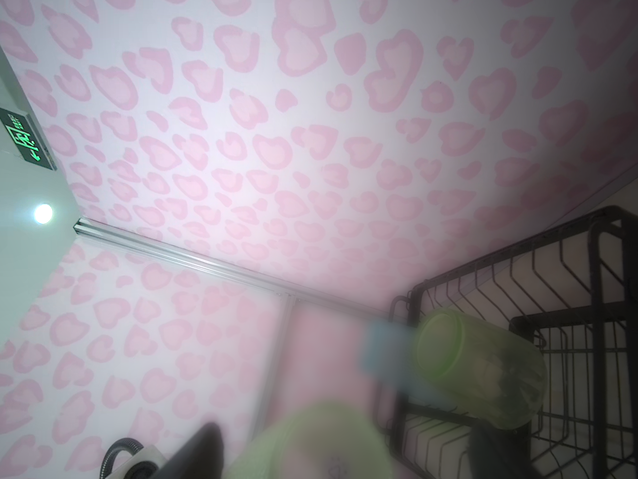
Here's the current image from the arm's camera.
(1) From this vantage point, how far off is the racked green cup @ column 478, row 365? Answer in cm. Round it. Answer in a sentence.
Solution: It's about 24 centimeters away.
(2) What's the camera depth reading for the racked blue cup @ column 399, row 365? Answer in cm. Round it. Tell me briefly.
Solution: Around 33 centimeters.
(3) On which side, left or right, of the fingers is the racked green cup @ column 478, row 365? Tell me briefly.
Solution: Right, that's it.
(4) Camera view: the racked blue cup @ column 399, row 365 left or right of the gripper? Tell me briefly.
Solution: right
